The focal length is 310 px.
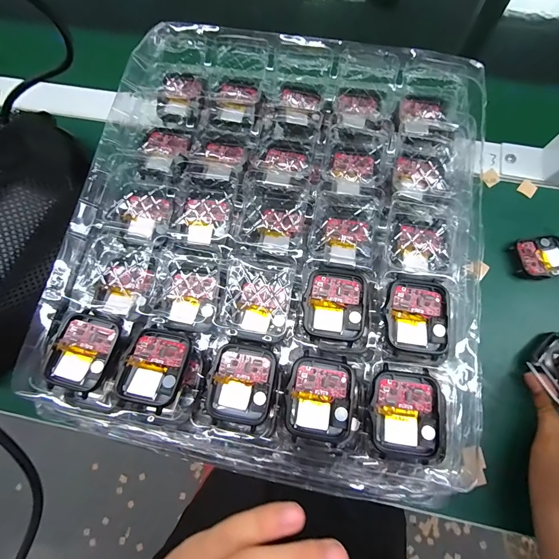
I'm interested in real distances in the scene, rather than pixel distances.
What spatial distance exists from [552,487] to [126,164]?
365mm

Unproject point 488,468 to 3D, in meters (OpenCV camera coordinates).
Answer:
(0.161, 0.145, 0.235)

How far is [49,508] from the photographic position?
871 mm

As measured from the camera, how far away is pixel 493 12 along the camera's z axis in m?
0.537

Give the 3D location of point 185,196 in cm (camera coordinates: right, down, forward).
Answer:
(-6.7, -6.0, 22.6)

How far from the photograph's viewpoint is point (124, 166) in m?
0.234

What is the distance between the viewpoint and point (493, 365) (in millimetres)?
259

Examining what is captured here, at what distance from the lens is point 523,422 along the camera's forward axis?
234 mm

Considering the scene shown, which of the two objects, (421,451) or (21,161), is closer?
(421,451)

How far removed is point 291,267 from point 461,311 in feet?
0.355

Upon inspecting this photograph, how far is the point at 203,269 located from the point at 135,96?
0.149 metres

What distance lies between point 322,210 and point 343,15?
2.159 m

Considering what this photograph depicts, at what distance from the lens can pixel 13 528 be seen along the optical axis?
0.885 metres

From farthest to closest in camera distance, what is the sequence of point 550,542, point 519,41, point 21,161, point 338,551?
1. point 519,41
2. point 21,161
3. point 550,542
4. point 338,551

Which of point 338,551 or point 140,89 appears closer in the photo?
point 338,551

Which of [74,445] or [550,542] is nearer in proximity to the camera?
[550,542]

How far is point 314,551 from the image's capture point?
152mm

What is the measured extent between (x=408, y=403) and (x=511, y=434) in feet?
0.440

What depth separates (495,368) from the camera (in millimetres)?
257

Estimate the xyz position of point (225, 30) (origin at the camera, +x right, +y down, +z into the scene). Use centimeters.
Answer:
(-4.2, -19.7, 24.5)

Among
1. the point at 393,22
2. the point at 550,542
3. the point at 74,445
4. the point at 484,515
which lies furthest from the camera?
the point at 393,22

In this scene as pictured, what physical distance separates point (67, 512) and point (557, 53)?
1.493 m

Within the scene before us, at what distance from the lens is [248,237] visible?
8.52 inches
